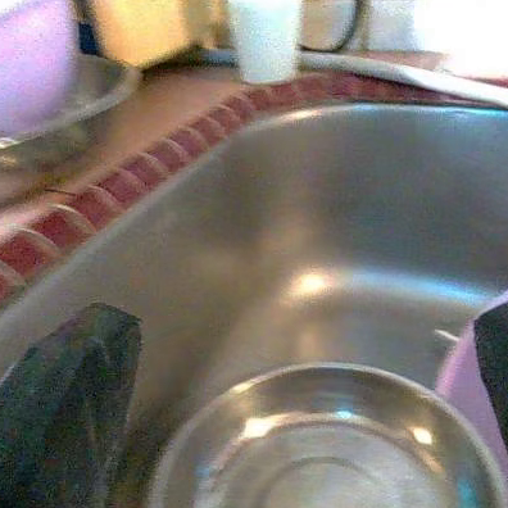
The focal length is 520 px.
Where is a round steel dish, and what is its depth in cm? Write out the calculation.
Pixel: (327, 502)
Opposite edges: (150, 483), (500, 483)
Span in pixels = 500 - 150 = 350 px
Actual span ~ 16.1 cm
Distance = focal length * actual span / span in pixels = 520 * 16.1 / 350 = 23.9 cm
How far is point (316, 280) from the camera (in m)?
0.357
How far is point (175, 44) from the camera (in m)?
0.335
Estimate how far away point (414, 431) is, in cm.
26.0
